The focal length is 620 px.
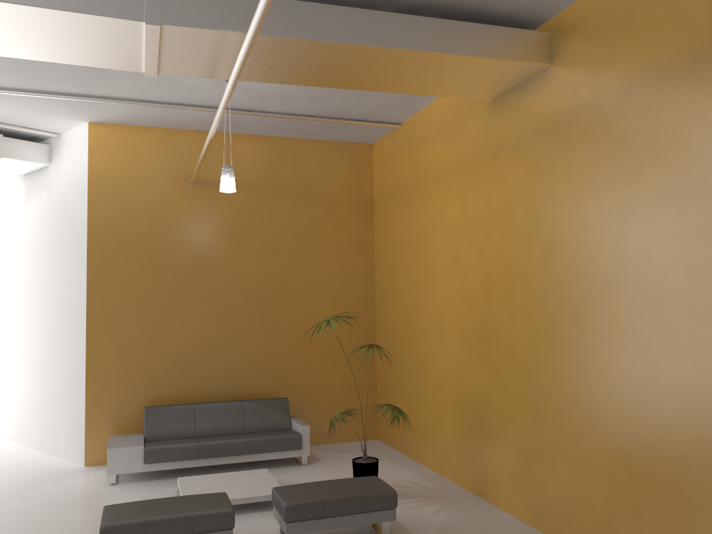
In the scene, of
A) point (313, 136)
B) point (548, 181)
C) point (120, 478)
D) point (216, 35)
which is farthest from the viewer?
point (313, 136)

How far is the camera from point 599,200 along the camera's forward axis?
15.7 feet

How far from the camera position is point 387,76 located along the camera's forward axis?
18.0ft

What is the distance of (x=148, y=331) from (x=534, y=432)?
17.1 feet

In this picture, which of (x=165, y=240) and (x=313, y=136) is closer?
(x=165, y=240)

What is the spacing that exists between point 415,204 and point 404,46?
3280mm

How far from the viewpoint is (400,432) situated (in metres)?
8.45

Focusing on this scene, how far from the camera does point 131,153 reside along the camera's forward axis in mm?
8338

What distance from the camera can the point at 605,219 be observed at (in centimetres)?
473

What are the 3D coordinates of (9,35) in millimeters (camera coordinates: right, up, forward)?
(-2508, 1678, 4462)

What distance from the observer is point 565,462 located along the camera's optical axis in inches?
203

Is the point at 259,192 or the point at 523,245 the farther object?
the point at 259,192

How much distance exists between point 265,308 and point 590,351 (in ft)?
16.6

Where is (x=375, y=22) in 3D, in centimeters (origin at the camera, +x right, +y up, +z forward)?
(15, 191, 483)

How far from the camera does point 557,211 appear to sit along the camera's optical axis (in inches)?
207

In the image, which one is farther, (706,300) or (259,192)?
(259,192)

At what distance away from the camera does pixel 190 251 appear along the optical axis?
8.52 m

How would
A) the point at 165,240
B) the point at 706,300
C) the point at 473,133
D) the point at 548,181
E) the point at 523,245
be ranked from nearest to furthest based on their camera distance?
the point at 706,300 → the point at 548,181 → the point at 523,245 → the point at 473,133 → the point at 165,240

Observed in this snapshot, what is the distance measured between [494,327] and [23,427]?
286 inches

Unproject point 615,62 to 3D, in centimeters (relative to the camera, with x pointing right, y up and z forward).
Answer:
(195, 154, 464)

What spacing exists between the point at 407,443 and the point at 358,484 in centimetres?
280

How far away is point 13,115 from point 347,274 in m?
4.90

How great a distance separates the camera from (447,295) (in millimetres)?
7168
